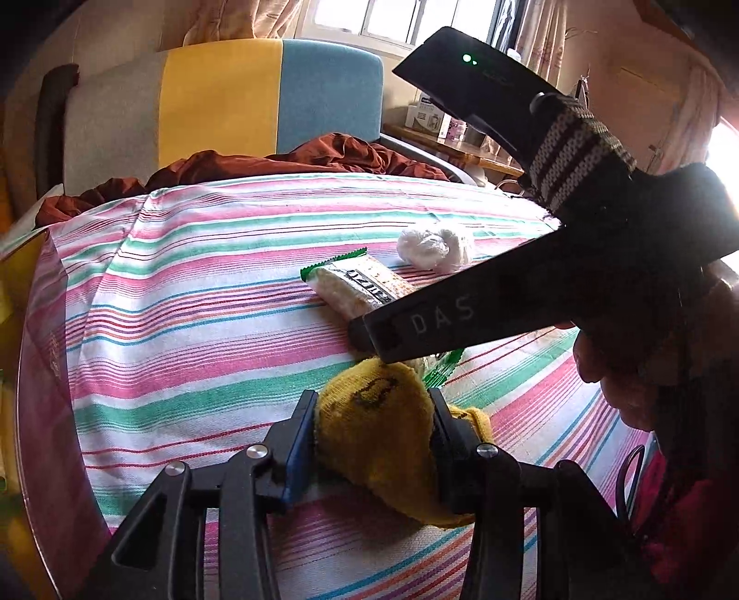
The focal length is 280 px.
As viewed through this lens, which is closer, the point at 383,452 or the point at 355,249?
the point at 383,452

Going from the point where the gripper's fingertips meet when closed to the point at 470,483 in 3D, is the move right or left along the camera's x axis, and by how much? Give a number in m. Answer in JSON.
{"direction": "right", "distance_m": 0.029}

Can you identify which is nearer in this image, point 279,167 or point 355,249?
point 355,249

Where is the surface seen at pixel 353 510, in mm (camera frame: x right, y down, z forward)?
(-6, 75, 95)

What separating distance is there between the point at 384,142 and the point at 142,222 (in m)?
0.883

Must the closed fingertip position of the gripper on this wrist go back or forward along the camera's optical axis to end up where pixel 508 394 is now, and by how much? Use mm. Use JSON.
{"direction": "forward", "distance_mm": 22}

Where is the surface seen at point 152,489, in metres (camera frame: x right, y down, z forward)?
(-0.061, 0.047, 0.052)

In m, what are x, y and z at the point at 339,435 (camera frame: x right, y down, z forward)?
(-0.010, 0.041, 0.096)

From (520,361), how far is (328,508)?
154 millimetres

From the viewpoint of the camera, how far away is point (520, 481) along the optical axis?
60mm

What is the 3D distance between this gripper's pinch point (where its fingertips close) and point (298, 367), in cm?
3.9

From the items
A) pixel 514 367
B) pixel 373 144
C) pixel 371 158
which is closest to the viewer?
pixel 514 367

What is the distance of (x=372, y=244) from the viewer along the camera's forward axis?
0.820 ft

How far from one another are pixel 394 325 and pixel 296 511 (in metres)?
0.081

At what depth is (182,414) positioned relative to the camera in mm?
106

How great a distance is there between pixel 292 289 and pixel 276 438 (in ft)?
0.389

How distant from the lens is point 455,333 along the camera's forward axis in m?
0.070

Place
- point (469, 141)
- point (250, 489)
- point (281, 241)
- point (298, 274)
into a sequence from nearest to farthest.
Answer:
1. point (250, 489)
2. point (298, 274)
3. point (281, 241)
4. point (469, 141)

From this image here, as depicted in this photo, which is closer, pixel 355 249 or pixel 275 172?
pixel 355 249

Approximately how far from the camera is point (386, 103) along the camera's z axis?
1.048 m

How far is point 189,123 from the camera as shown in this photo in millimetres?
546

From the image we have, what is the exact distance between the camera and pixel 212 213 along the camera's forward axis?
0.242m

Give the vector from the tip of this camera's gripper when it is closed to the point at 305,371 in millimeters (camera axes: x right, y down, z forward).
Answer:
(-31, -10, 9)

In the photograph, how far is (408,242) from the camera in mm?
225

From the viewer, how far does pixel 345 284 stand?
165 millimetres

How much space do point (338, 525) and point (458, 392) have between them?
0.311 ft

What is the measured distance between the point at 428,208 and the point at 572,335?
24.3 cm
